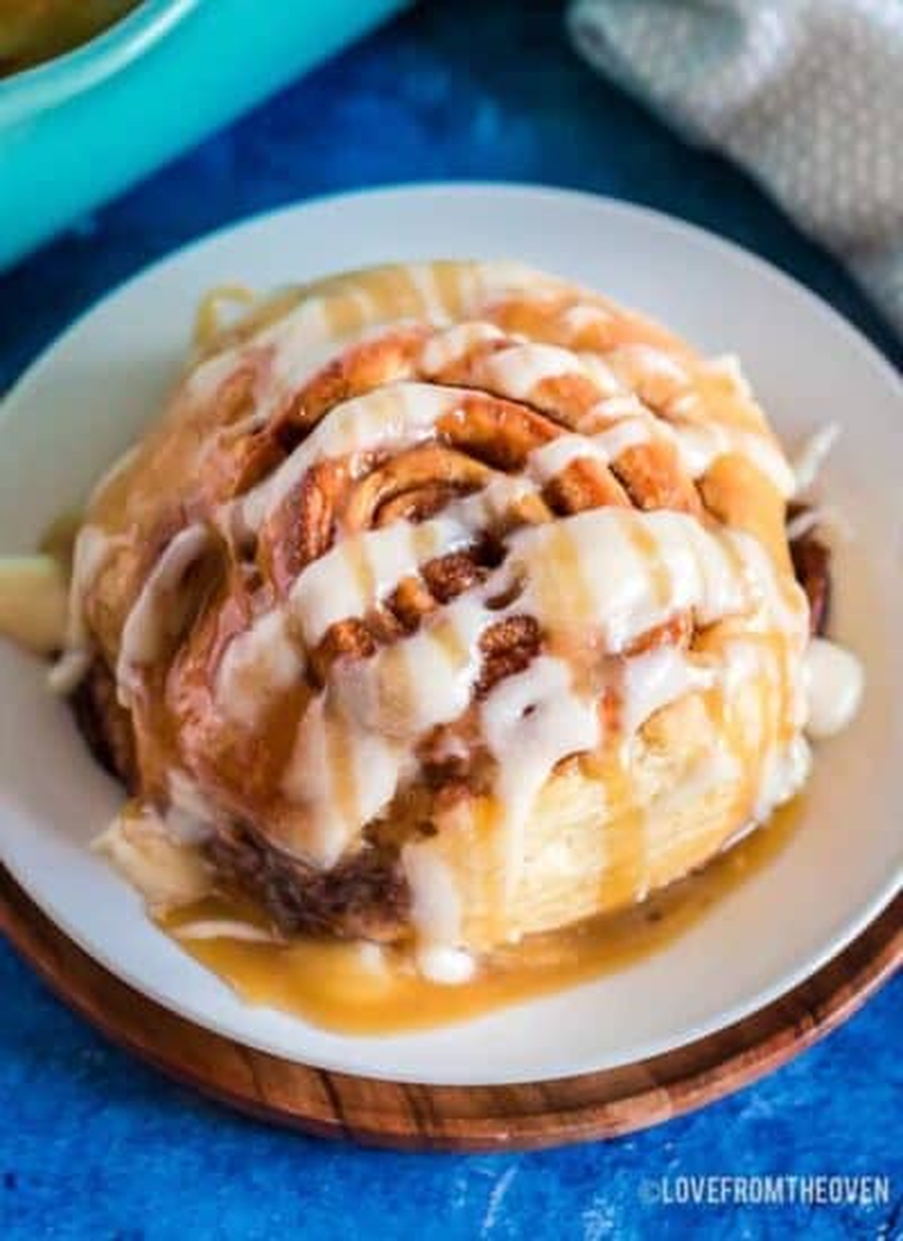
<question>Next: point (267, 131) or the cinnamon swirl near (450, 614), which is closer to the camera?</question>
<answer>the cinnamon swirl near (450, 614)</answer>
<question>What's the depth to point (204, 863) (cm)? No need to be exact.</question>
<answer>41 centimetres</answer>
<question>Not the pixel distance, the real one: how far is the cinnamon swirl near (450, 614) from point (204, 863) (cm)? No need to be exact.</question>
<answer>6 centimetres</answer>
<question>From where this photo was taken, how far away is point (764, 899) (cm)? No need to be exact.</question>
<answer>42 centimetres</answer>
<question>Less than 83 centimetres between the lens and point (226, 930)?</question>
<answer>yes</answer>
